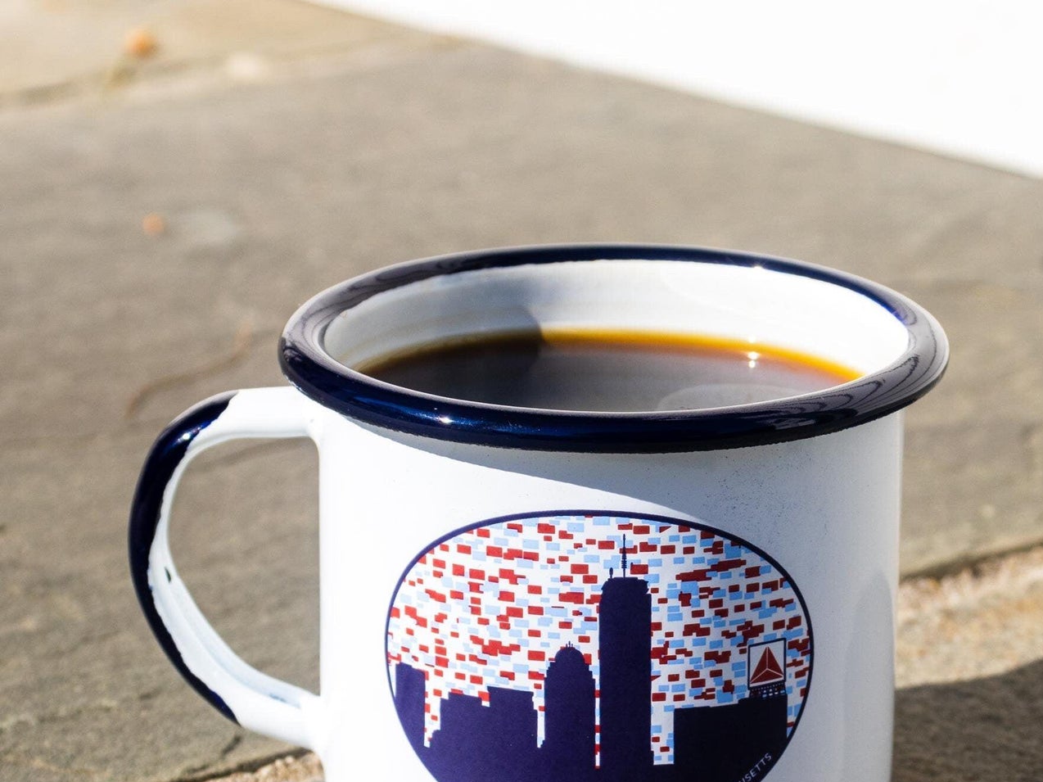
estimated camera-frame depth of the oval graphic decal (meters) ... 0.35
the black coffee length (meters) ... 0.07
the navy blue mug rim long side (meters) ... 0.09
